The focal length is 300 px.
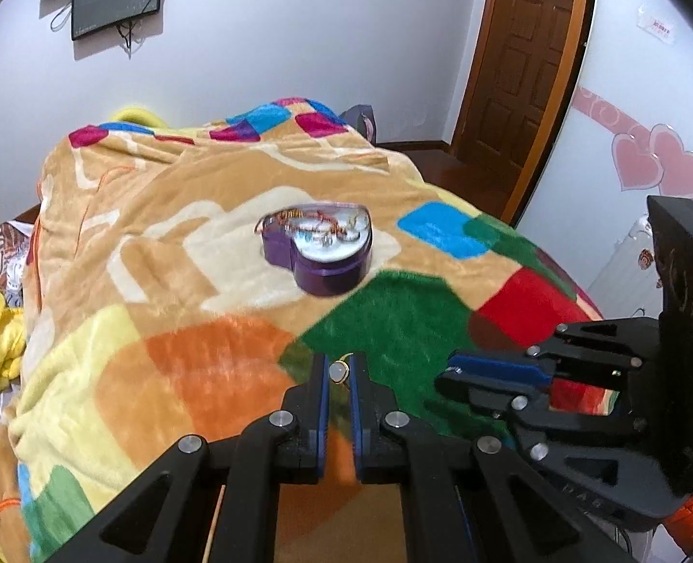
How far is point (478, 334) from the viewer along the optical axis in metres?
0.210

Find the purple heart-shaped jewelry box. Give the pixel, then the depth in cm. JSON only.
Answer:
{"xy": [317, 252], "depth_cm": 22.3}

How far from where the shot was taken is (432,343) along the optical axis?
0.668 ft

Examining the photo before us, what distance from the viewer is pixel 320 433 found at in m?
0.074

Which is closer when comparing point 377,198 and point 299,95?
point 377,198

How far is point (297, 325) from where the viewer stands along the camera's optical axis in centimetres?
20.6

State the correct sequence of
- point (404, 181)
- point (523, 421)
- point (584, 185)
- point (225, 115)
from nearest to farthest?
point (523, 421), point (404, 181), point (584, 185), point (225, 115)

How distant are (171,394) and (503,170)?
6.804 feet

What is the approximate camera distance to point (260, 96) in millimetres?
1181

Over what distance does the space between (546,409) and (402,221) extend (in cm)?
25.4

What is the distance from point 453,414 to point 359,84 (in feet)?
5.576

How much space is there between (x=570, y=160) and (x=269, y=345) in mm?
1204

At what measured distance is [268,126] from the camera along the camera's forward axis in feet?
2.115

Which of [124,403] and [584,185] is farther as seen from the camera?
[584,185]

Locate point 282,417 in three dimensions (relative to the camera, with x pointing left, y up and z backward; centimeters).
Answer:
(1.8, -3.8, -7.6)

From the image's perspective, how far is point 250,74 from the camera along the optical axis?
107.3 cm

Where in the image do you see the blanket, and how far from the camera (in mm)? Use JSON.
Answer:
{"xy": [224, 362], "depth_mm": 166}

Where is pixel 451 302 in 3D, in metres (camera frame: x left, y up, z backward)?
(-0.086, -0.016, -0.231)

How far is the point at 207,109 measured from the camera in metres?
1.091

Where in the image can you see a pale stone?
(340,372)
